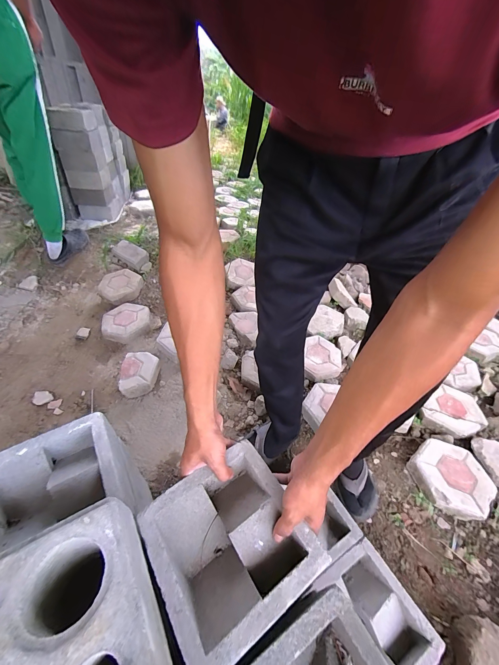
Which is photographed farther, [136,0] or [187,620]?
[187,620]

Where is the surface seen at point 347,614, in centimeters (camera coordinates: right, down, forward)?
(11.9, 34.6, 33.5)

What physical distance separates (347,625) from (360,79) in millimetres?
554

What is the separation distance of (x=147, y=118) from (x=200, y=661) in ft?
1.756

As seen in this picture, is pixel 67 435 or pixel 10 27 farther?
pixel 10 27

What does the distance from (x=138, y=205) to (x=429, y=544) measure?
2.373 meters

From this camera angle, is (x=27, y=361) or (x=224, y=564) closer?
(x=224, y=564)

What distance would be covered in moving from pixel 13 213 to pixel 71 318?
121.7 centimetres

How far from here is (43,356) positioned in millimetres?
1110

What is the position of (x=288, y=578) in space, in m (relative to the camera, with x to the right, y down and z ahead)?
(0.049, 0.311, 0.345)

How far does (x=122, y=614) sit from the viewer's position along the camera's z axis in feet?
0.879

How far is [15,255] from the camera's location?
1.479 m

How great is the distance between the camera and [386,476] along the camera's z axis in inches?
33.17

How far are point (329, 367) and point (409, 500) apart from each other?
1.629 feet

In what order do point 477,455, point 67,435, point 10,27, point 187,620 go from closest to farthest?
point 187,620 < point 67,435 < point 477,455 < point 10,27

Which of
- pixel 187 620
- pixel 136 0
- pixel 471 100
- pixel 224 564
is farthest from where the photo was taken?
pixel 224 564

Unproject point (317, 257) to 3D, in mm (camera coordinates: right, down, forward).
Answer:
(117, -130, 473)

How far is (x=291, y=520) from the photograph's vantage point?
0.362 m

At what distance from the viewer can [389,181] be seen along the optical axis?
0.414m

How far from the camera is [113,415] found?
940mm

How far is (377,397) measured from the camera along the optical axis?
0.979 ft

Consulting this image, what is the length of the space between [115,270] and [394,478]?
1545 mm

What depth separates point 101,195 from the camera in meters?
1.791
